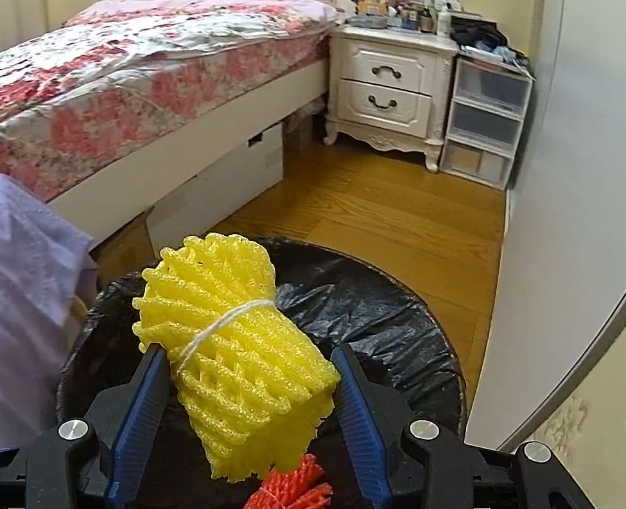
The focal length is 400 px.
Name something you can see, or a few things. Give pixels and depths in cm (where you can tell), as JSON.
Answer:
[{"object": "red foam net", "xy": [289, 504]}, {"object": "black-lined trash bin", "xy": [404, 324], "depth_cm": 28.9}]

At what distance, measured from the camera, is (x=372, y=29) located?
1453mm

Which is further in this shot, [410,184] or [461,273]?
[410,184]

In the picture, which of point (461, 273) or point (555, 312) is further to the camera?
point (461, 273)

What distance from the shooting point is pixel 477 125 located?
1499mm

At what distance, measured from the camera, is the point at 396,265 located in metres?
1.18

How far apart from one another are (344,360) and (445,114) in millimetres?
1635

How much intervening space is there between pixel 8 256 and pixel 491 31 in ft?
5.54

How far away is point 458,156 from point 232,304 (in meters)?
1.69

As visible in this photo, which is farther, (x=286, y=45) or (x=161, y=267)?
(x=286, y=45)

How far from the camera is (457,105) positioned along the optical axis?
1486 mm

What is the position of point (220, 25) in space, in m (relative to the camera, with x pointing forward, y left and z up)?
(1.042, 0.258, 0.701)

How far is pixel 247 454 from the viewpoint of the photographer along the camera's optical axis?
0.314 ft

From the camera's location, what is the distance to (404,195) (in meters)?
1.50

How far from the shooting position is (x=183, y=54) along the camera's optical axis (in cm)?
86.4

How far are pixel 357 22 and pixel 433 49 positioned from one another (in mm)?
366

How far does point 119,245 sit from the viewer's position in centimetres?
91.1

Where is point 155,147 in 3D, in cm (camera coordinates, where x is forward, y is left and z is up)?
(88.2, 37.5, 26.2)
